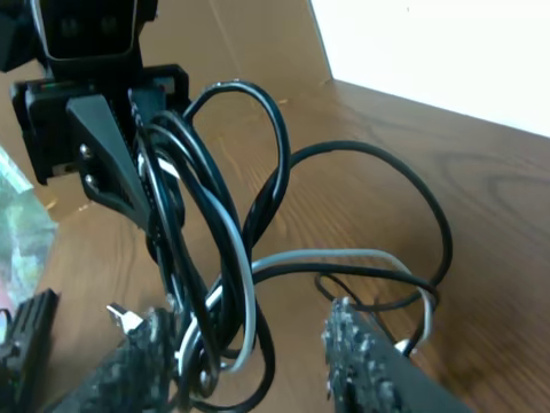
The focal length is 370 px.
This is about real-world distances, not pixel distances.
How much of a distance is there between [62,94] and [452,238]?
1.282 ft

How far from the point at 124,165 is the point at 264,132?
2.304 ft

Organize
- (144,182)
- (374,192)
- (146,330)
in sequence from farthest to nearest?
(374,192)
(144,182)
(146,330)

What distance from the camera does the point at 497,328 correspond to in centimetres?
32.5

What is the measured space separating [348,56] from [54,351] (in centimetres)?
81.4

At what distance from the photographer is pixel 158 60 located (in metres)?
0.841

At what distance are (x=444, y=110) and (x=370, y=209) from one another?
266 mm

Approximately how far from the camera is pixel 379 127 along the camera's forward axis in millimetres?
681

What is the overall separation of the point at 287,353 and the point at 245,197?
1.075 feet

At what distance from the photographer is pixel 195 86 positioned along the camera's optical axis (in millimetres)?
891

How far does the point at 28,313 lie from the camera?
0.568 meters

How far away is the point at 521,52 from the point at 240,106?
61.6cm

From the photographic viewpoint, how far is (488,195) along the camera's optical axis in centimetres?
45.3

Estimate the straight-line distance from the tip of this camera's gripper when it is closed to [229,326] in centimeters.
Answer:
4.6

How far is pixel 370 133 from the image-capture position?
67.8cm

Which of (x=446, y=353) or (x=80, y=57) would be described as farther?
(x=446, y=353)

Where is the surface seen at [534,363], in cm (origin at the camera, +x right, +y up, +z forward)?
(19.4, -11.8, 29.6)

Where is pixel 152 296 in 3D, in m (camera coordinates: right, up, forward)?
(-0.175, -0.129, 0.520)

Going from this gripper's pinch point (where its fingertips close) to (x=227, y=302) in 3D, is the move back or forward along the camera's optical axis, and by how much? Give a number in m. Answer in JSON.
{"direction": "forward", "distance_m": 0.042}

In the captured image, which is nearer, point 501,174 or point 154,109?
point 154,109

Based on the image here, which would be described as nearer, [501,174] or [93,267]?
[501,174]

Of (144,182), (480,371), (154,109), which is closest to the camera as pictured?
(144,182)

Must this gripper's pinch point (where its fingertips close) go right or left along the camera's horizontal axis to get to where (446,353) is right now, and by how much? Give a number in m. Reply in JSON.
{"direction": "right", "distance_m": 0.151}

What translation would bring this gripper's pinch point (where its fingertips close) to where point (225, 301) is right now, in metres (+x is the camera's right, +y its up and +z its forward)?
(-0.010, -0.001, 0.042)

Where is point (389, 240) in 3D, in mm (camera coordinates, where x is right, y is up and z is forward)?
(133, -40, 450)

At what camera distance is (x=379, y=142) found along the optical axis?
0.640 m

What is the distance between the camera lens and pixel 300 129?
2.634 feet
